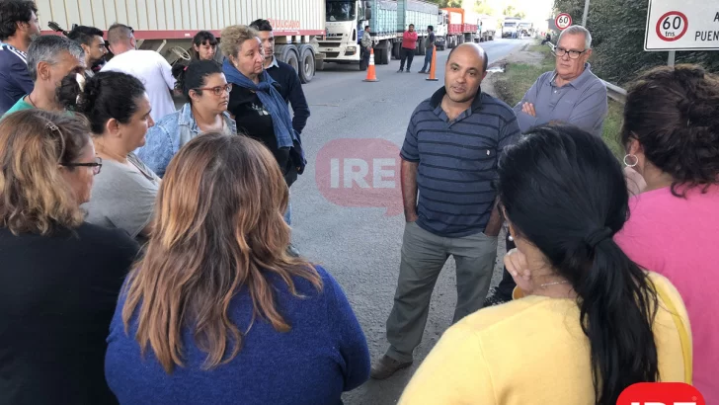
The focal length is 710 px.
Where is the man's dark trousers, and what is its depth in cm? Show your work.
Location: (506, 278)
Opposite edges: (505, 299), (509, 233)
Size in pixels = √((509 − 505)² + (299 − 233)²) = 66 px
Physical size ≈ 41.6 cm
Distance = focal length × physical size ÷ size in pixels = 710 × 41.6 ÷ 66 = 447.5 cm
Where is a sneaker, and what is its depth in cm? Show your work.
Location: (387, 367)
Opposite edges: (369, 372), (412, 362)
Size in pixels = √((412 − 369)² + (372 − 362)²) = 44 px
Physical size ≈ 23.6 cm
Distance = focal length × physical size ÷ size in pixels = 710 × 23.6 ÷ 44 = 380.8 cm
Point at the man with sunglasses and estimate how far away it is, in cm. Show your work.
Location: (563, 107)
Opposite edges: (494, 304), (585, 28)
Size in pixels = √((585 − 494)² + (304 − 28)²) = 291 px
Physical size ≈ 176.1 cm
Distance = focal length × physical size ÷ size in pixels = 710 × 176.1 ÷ 291 = 429.7 cm
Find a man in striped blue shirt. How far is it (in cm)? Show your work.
Location: (448, 201)
Opposite edges: (410, 364), (478, 46)
Size in pixels = √((478 − 410)² + (364 − 46)²) = 325 px
Physical size ≈ 167.2 cm
Distance = focal length × physical size ÷ size in pixels = 710 × 167.2 ÷ 325 = 365.3 cm
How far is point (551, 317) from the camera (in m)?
2.02
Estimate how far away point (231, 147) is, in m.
2.36
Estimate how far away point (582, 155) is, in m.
2.11
